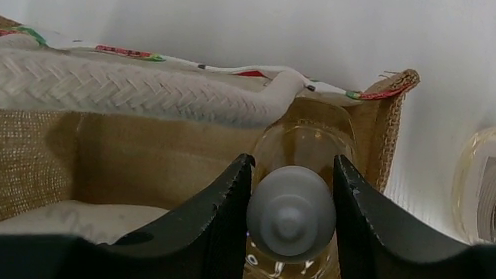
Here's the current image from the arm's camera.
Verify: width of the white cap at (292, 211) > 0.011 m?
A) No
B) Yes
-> B) Yes
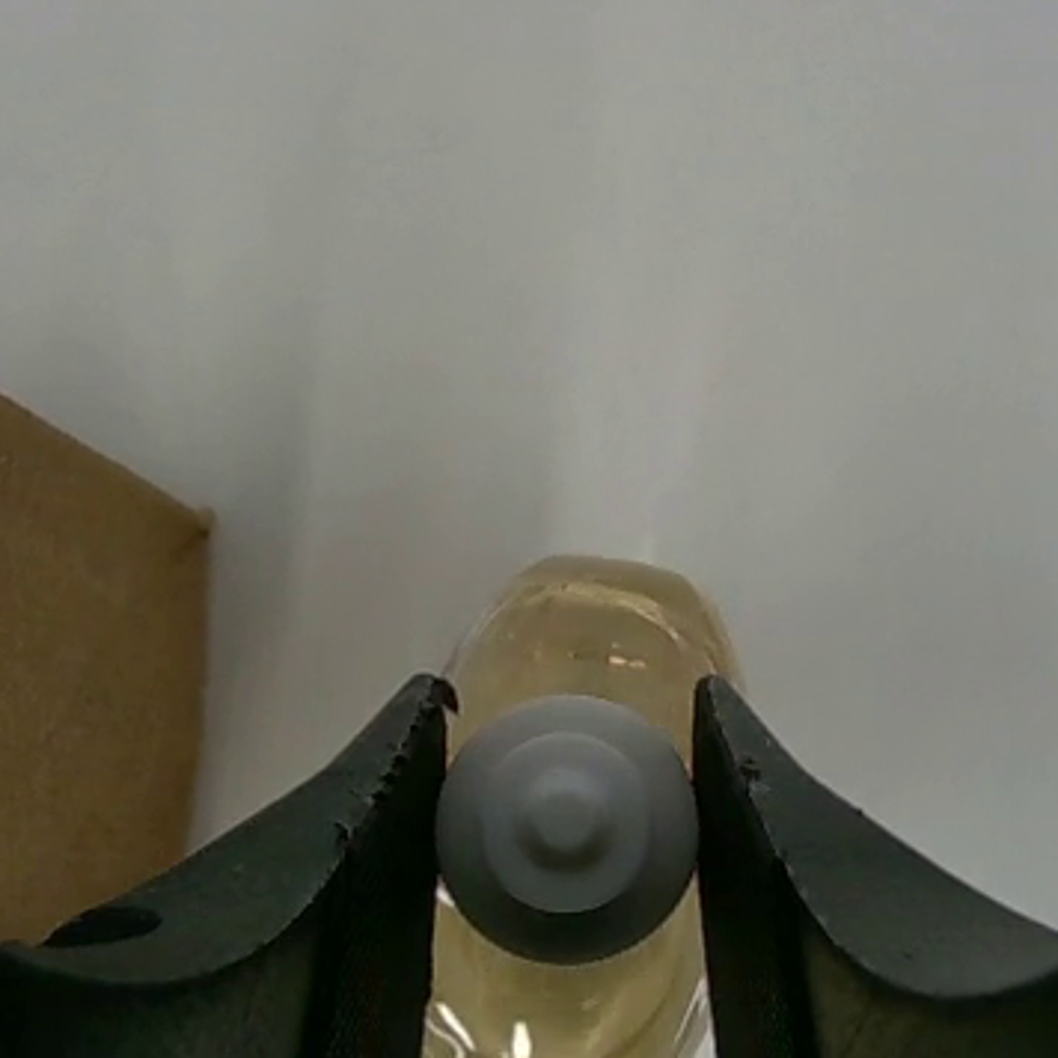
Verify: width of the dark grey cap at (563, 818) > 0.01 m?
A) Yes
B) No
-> A) Yes
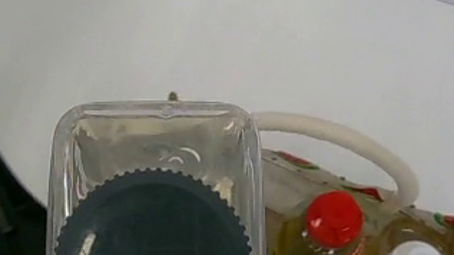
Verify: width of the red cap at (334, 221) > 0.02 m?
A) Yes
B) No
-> A) Yes
